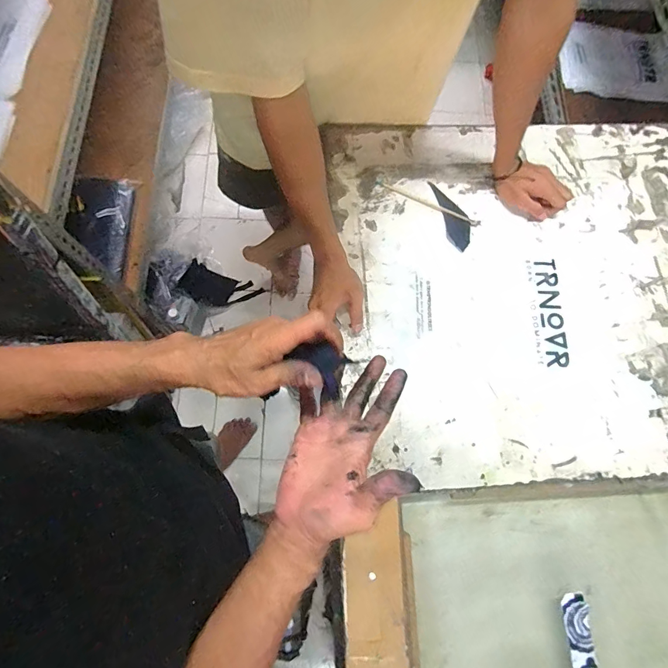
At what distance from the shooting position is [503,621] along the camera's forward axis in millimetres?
545

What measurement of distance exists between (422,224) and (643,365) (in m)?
0.42

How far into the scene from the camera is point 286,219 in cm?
113.2

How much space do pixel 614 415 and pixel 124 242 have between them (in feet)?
3.70

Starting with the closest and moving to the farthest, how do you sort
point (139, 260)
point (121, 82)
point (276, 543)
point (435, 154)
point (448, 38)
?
point (276, 543) → point (448, 38) → point (435, 154) → point (139, 260) → point (121, 82)

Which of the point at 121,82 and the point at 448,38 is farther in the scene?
the point at 121,82

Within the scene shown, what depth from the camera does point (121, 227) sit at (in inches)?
40.41

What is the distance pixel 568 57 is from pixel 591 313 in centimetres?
106.6

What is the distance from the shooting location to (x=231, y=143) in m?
0.76

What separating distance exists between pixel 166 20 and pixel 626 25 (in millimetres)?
1470

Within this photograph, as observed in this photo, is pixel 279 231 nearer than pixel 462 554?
No

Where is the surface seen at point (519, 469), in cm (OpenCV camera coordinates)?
(27.2, 19.9, 57.6)

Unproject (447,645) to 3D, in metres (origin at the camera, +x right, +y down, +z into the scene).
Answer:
(0.158, 0.431, 0.544)

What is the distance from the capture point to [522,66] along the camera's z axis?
515mm

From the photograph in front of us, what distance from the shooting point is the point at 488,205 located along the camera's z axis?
2.280 feet

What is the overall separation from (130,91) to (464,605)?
150.5 cm

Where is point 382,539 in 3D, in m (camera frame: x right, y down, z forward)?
(0.066, 0.283, 0.541)

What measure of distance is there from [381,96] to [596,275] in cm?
47.0

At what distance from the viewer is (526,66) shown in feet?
1.69

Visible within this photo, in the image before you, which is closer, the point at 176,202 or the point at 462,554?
the point at 462,554

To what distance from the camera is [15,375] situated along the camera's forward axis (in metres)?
0.32

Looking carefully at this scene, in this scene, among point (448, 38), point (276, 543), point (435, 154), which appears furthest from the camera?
point (435, 154)

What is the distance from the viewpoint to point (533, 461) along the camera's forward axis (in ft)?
1.91
